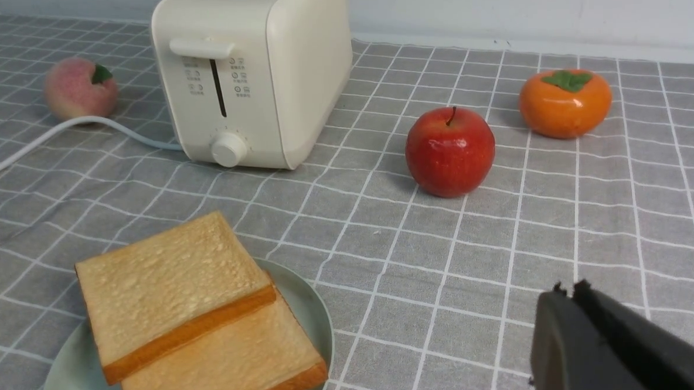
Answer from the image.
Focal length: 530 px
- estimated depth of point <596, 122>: 53.3 cm
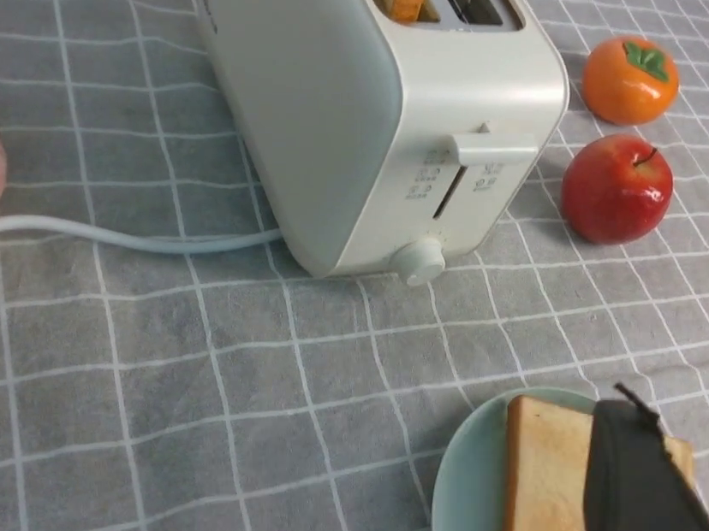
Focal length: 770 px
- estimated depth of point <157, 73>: 52.7 cm
